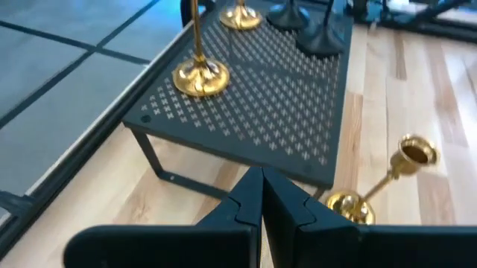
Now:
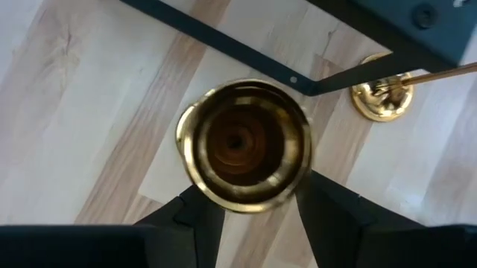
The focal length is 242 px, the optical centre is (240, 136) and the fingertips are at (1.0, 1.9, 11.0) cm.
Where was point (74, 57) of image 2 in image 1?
[145, 218]
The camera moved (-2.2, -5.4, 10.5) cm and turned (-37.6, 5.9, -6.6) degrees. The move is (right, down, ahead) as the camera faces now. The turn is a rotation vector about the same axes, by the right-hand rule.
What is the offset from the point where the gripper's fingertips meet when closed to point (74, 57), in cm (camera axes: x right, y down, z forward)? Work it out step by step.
In image 1: (145, 218)
Lens distortion: small
With the camera's turn undone = (145, 218) rotated by (37.6, -5.9, 6.6) degrees = (113, 39)
Disparity in x = 113 − 74 = 39 px
Pixels from centre = 113 − 240 = -127 px
Depth = (focal length × move right − pixels from centre × move ahead) / disparity = (242 × (-2.2) − (-127) × 10.5) / 39 = (-532.4 − (-1333.5)) / 39 = 801.1 / 39 = 20.5 cm
Right of the camera ≈ -14.2 cm
Down from the camera ≈ -6.8 cm
Offset = (right, down, depth) − fingertips = (-14.2, -6.8, 20.5) − (1.0, 1.9, 11.0) = (-15.2, -8.7, 9.5) cm
Between the fingers? no
